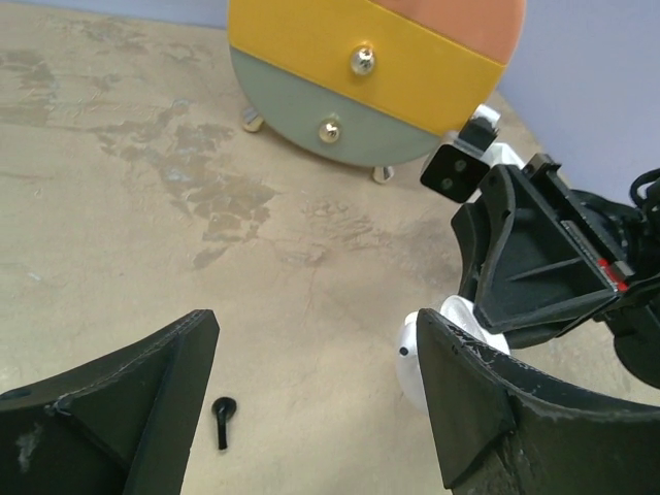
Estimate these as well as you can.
what depth is pixel (x=336, y=114) at
Report lengths in cm.
Answer: About 37.4 cm from the camera.
Tell me the distance from the viewpoint to pixel (x=201, y=165). Report lengths in cm.
Answer: The camera is 38.0 cm from pixel (x=201, y=165).
What depth would a depth sensor at the camera report for pixel (x=127, y=315)? Report lengths in cm.
Answer: It's roughly 28.5 cm from the lens.
How far does pixel (x=451, y=449) lie from the point of view of this shot? Report lengths in cm.
Answer: Close to 10.4 cm.
Next: pixel (x=426, y=361) or pixel (x=484, y=138), which is closer to the camera?
Answer: Pixel (x=426, y=361) is nearer.
Distance from pixel (x=127, y=315) to pixel (x=201, y=165)? Report lengths in cm.
Answer: My estimate is 16.1 cm.
Camera distance of pixel (x=350, y=25)? Report lengths in cm.
Answer: Depth: 30.9 cm.
